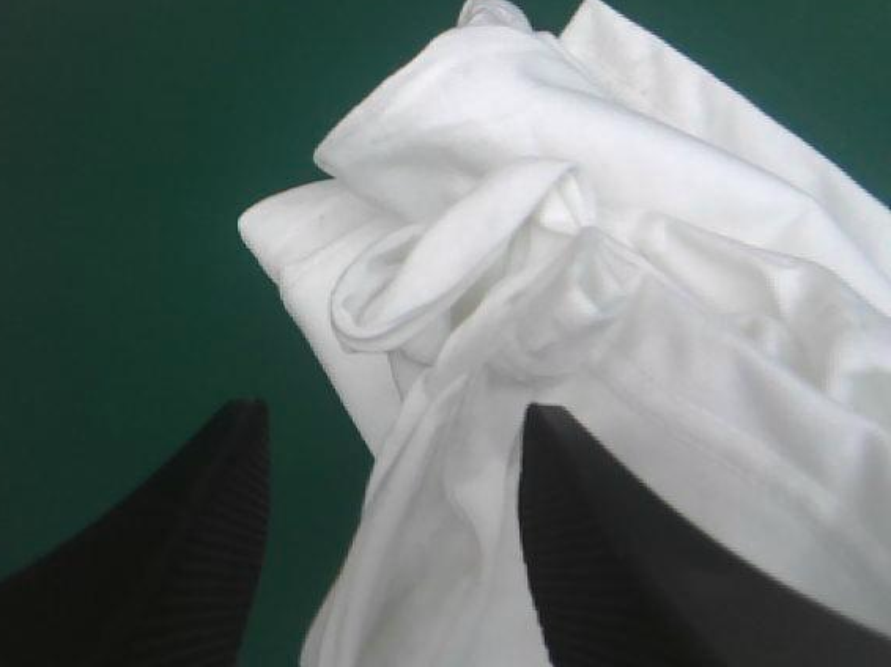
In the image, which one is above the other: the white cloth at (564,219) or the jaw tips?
The white cloth at (564,219)
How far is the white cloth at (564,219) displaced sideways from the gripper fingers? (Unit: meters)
Right 0.045 m
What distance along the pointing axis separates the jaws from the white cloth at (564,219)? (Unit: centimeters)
~9.2 cm
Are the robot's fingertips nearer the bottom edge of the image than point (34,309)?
Yes
